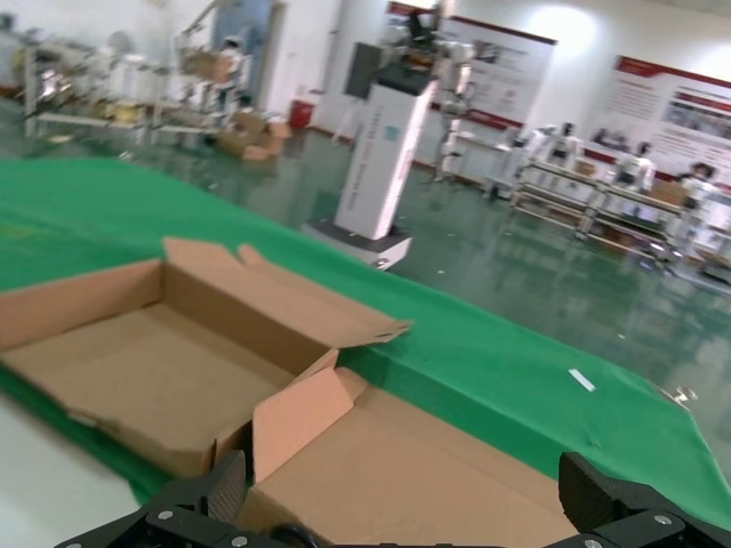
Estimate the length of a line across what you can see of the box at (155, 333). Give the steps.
Actual span ≈ 29.5 cm
Edges: (49, 283), (336, 419)
Apparent span = √((336 − 49)² + (419 − 283)²) = 318 px
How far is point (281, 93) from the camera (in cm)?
595.4
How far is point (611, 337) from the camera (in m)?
3.072
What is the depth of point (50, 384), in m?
0.369
